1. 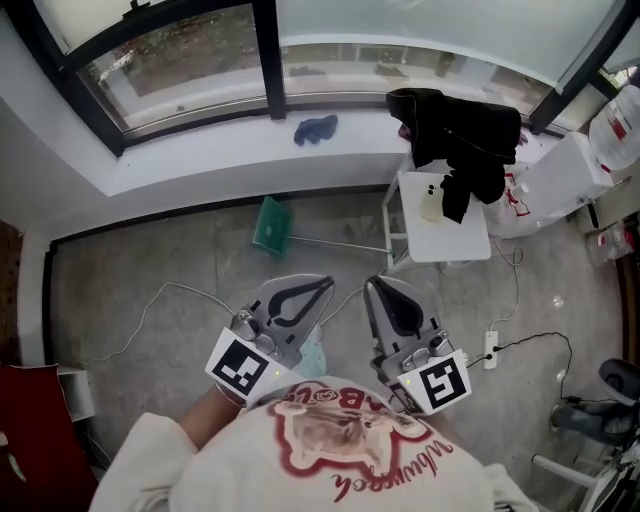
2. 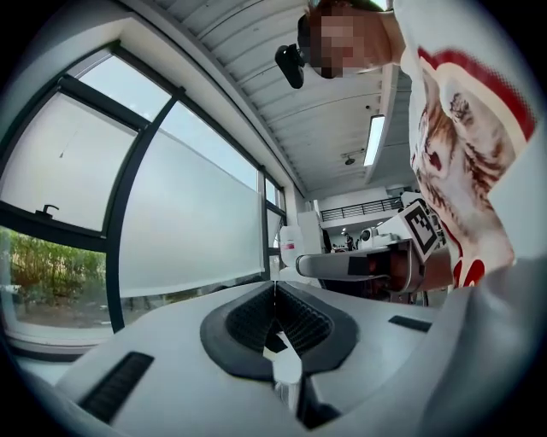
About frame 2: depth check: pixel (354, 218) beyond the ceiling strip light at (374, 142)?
yes

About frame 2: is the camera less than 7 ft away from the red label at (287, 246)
yes

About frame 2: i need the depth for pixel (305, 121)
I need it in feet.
That's 6.1 ft.

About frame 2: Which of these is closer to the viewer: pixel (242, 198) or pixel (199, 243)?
Closer: pixel (199, 243)

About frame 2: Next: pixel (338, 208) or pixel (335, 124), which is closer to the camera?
It's pixel (335, 124).

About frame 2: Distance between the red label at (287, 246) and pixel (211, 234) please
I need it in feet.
They're about 2.7 ft apart.

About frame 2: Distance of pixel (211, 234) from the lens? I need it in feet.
Approximately 3.9 ft.

